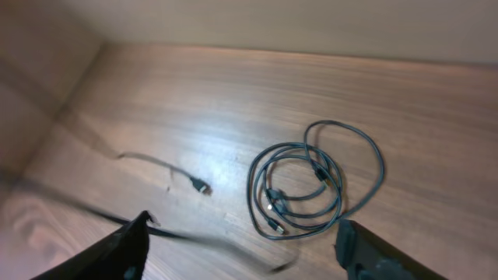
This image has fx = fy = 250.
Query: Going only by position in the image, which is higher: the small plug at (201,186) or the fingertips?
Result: The small plug at (201,186).
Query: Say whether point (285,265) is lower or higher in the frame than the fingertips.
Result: Lower.
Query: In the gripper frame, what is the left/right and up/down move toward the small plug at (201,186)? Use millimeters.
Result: 95 millimetres left; 231 millimetres down.
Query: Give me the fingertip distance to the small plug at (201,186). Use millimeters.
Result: Approximately 436 millimetres.
